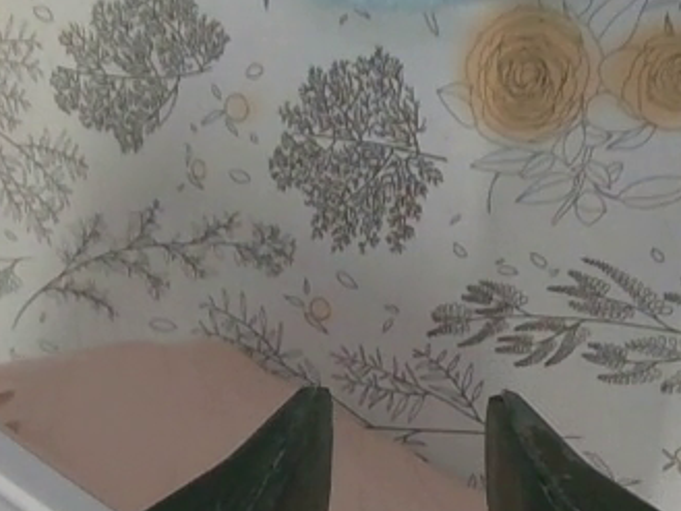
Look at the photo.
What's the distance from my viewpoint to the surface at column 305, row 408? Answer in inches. 5.0 inches.
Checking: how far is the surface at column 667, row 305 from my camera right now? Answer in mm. 249 millimetres.
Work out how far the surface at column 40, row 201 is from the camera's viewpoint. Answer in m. 0.346 metres.
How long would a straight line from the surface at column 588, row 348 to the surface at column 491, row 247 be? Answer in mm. 42 millimetres.
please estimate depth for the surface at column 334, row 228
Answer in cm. 29.3 centimetres.
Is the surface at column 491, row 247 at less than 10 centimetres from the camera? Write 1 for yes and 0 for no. 0
